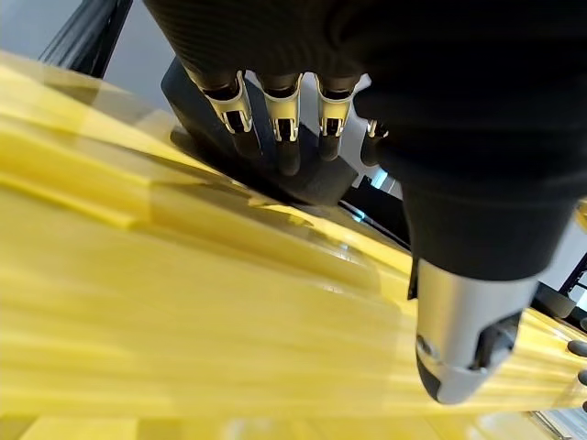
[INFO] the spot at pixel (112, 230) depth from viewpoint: 7.3 cm
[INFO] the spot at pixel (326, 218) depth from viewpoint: 19.1 cm
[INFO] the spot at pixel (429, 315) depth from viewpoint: 7.5 cm
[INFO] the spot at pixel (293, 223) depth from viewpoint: 11.0 cm
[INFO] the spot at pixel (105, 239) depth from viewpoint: 7.3 cm
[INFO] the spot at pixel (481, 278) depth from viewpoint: 6.2 cm
